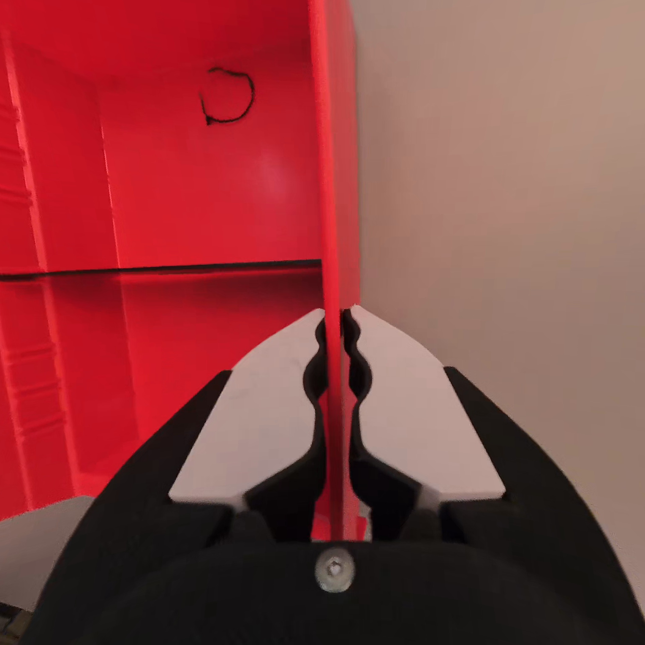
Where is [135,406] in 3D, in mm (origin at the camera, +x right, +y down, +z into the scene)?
(-147, 67, 275)

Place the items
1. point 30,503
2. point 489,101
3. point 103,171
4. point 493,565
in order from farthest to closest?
point 103,171 > point 30,503 > point 489,101 > point 493,565

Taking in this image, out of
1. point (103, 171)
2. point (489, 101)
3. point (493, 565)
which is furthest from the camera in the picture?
point (103, 171)

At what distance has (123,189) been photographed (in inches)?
9.99

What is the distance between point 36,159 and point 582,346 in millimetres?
333

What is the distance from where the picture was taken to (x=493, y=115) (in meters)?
0.178

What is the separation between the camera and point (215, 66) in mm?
220

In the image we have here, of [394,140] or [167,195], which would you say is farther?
[167,195]

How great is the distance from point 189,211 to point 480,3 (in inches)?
7.92

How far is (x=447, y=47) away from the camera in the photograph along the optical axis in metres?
0.181

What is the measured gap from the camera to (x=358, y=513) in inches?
6.92

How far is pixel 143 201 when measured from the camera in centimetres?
24.9

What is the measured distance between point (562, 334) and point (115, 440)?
1.011 feet

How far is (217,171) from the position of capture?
229 millimetres

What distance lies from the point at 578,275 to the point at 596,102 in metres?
0.083

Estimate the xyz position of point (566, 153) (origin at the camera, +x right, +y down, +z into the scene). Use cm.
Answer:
(12.4, -8.5, 16.9)

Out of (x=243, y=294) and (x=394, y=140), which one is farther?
(x=243, y=294)

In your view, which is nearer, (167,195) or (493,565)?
(493,565)

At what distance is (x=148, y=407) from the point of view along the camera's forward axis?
0.272 meters

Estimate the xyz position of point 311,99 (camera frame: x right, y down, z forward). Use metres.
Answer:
(-0.006, -0.130, 0.205)

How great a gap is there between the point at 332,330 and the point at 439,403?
1.79 inches

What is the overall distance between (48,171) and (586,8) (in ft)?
1.004

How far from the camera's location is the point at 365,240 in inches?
8.17
